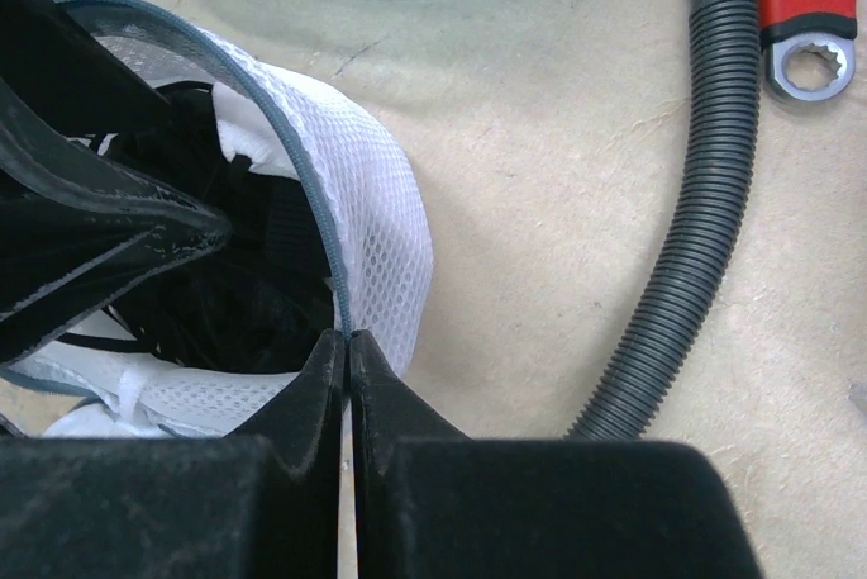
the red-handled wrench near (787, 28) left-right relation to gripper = Right.
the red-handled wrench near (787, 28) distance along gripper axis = 6 inches.
